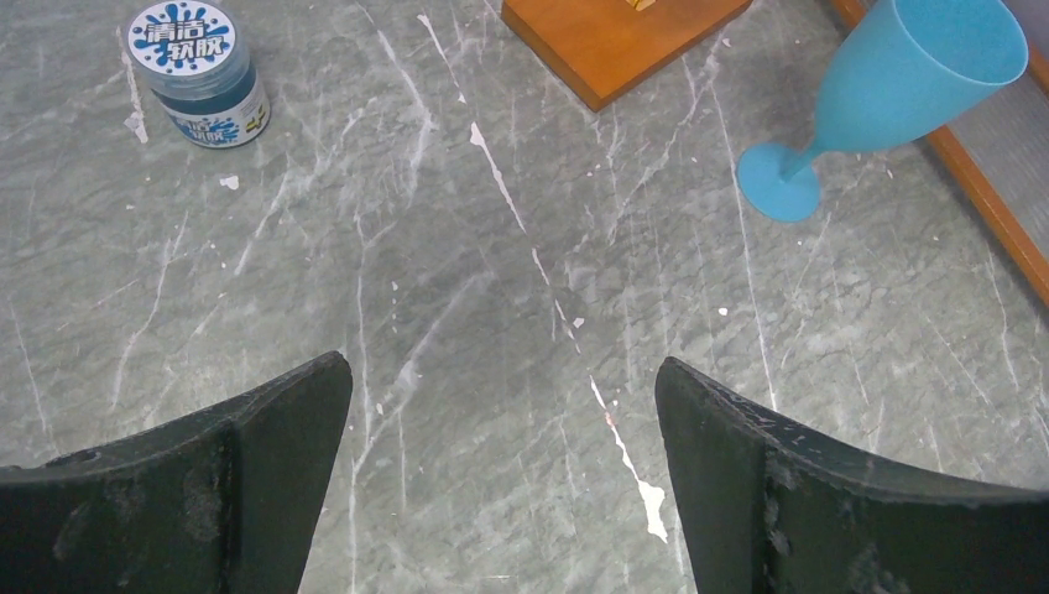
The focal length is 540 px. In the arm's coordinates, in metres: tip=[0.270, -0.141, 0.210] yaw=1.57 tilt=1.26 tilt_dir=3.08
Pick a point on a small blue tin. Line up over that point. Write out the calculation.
Small blue tin: at (187, 48)
Where the gripper would land: (458, 443)
Offset right in the picture ~ -0.177 m
Offset up in the picture ~ 0.215 m
Picture right, in the arm's axes = (cos(yaw), sin(yaw)) = (cos(1.57), sin(1.57)) = (0.001, 1.000)
Picture up, in the arm's axes = (-sin(yaw), cos(yaw)) = (-1.000, 0.001)
Move = offset right * picture right + offset up * picture up = -0.177 * (0.001, 1.000) + 0.215 * (-1.000, 0.001) = (-0.215, -0.177) m
Target = tip + move = (0.270, -0.141) + (-0.215, -0.177) = (0.055, -0.318) m
Length of the move = sqrt((-0.215)**2 + (-0.177)**2) = 0.278 m
Already lined up (within 0.02 m)? 0.278 >= 0.02, so no
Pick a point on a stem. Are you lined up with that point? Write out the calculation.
Stem: at (814, 151)
Where the gripper would land: (458, 443)
Offset right in the picture ~ 0.248 m
Offset up in the picture ~ 0.208 m
Picture right, in the arm's axes = (cos(yaw), sin(yaw)) = (cos(1.57), sin(1.57)) = (0.001, 1.000)
Picture up, in the arm's axes = (-sin(yaw), cos(yaw)) = (-1.000, 0.001)
Move = offset right * picture right + offset up * picture up = 0.248 * (0.001, 1.000) + 0.208 * (-1.000, 0.001) = (-0.208, 0.248) m
Target = tip + move = (0.270, -0.141) + (-0.208, 0.248) = (0.062, 0.107) m
Length of the move = sqrt((-0.208)**2 + 0.248**2) = 0.324 m
Lined up (within 0.02 m)? 0.324 >= 0.02, so no
